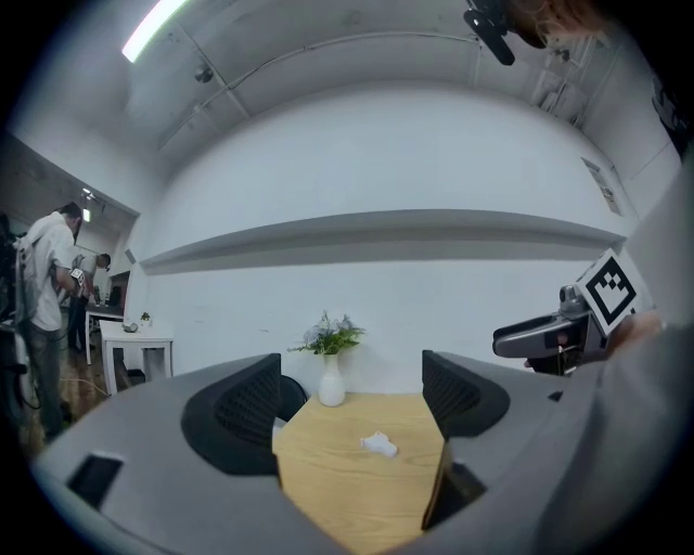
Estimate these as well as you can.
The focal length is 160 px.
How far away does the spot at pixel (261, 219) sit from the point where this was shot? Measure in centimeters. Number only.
71.4
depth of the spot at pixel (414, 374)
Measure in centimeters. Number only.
58.1
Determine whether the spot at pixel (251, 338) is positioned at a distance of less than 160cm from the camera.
Yes
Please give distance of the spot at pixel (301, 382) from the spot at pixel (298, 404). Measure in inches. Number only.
4.5
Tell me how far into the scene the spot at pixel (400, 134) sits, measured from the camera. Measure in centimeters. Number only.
68.9
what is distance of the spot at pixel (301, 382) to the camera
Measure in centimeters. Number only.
65.2
